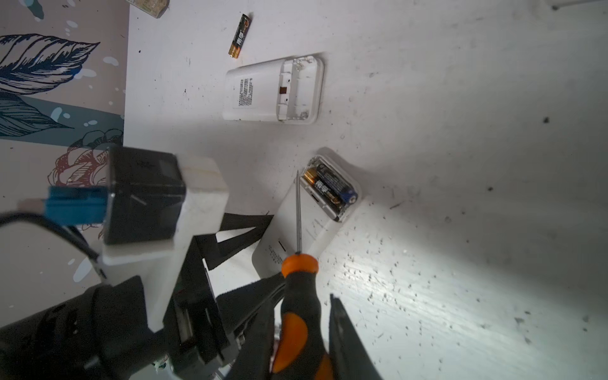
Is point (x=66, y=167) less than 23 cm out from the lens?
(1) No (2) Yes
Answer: 1
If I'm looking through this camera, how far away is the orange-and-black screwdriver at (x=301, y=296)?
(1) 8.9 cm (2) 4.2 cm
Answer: 1
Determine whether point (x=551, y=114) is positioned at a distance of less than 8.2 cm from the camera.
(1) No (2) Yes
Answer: 1
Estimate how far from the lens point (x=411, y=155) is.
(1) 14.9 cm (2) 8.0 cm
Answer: 1
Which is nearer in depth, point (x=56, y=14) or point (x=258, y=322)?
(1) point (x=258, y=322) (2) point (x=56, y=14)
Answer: 1
